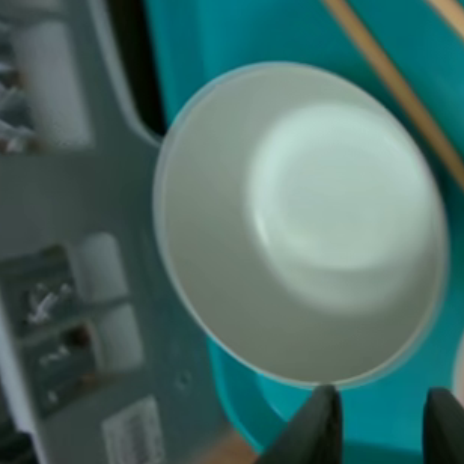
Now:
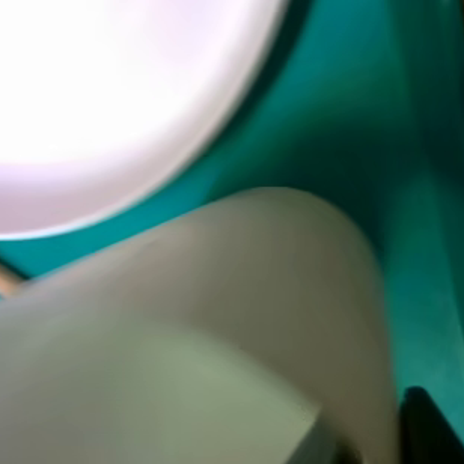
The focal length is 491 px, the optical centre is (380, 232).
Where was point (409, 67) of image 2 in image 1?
out of view
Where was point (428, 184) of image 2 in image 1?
out of view
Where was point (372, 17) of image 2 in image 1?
out of view
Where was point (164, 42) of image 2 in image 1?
out of view
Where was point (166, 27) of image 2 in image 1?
out of view
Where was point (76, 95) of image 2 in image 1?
out of view
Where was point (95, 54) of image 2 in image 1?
out of view
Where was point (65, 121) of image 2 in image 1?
out of view
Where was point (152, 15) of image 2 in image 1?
out of view
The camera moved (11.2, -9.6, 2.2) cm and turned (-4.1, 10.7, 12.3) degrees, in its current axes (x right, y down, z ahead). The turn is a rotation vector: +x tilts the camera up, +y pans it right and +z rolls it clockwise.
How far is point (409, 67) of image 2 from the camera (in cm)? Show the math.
Match in image 1: out of view, so can't triangulate
Estimated depth ≈ 12.3 cm
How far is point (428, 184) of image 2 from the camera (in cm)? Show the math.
Match in image 1: out of view, so can't triangulate
Estimated depth ≈ 13.3 cm
